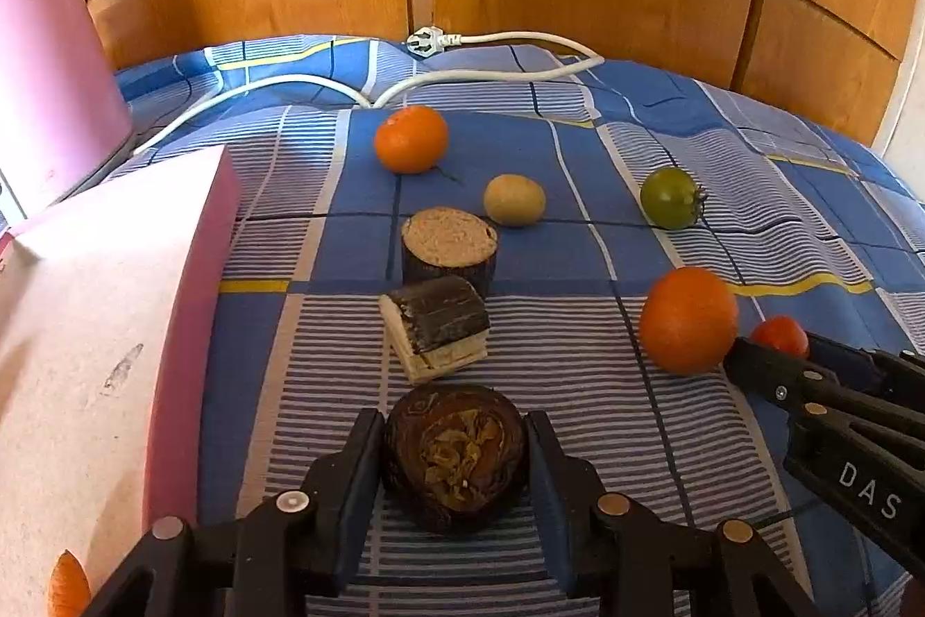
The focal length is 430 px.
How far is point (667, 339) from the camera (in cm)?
13.1
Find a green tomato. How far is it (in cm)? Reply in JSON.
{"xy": [670, 198], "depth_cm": 18.9}
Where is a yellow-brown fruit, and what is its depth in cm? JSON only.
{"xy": [514, 200], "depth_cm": 18.7}
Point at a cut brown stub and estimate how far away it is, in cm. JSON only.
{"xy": [450, 249], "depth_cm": 14.8}
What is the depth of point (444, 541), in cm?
10.4
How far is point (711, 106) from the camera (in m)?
0.323
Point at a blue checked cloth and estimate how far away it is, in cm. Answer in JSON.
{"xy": [593, 416], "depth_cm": 13.1}
